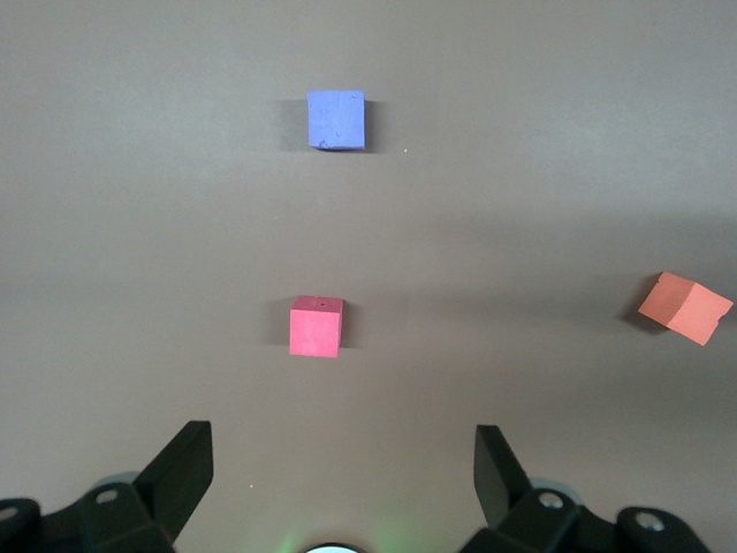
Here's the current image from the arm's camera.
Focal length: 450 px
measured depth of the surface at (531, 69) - 52.8 centimeters
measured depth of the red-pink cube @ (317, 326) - 54.7 centimeters
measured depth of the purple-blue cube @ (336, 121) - 48.5 centimeters
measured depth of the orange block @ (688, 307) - 54.0 centimeters
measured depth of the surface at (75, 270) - 58.3 centimeters
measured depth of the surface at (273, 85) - 53.1 centimeters
